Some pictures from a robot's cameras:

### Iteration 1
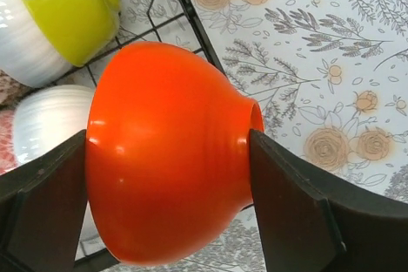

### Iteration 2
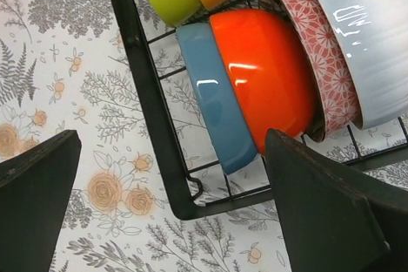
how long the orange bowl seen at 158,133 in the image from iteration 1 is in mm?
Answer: Probably 93 mm.
